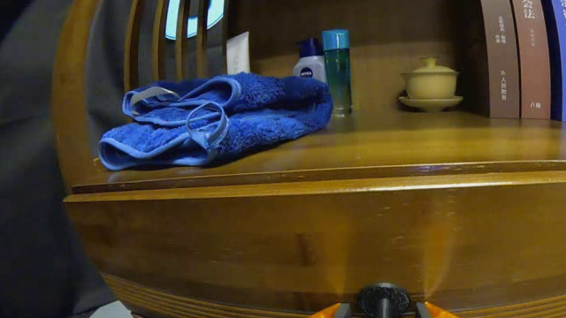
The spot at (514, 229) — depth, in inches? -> 3.5 inches
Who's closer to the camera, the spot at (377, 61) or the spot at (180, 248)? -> the spot at (180, 248)
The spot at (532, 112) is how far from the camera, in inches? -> 8.8 inches
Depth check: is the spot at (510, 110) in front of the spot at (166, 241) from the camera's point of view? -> no
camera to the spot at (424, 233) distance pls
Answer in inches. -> 4.1 inches
